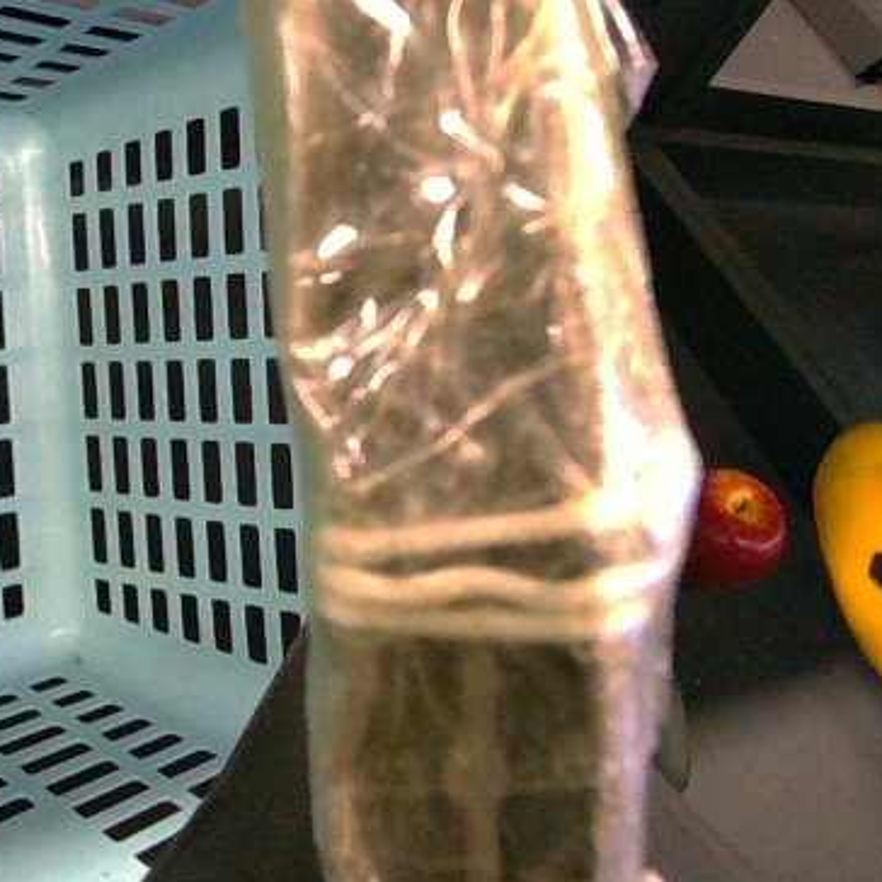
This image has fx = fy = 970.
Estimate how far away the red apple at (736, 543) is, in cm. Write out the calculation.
Actual span ≈ 7.9 cm
Edges: (727, 587), (752, 475)
Span in the image = √((752 - 727)² + (587 - 475)²) = 115 px
Depth = focal length × actual span / span in the image = 970 × 7.9 / 115 = 66.6 cm
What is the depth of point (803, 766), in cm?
61.8
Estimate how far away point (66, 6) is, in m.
0.24
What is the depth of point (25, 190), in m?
0.33
